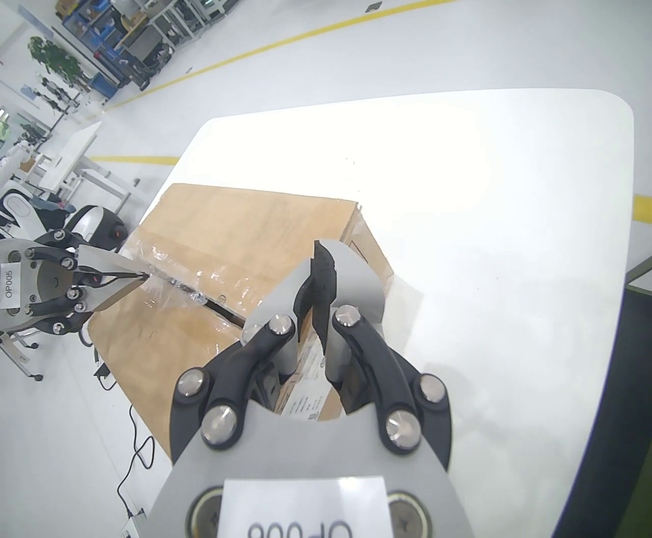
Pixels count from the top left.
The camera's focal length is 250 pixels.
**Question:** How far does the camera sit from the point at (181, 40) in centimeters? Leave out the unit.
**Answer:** 401

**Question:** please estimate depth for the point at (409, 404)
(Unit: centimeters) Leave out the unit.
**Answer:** 6

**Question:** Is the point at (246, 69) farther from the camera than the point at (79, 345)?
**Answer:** yes

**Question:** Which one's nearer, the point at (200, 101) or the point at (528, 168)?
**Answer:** point at (528, 168)

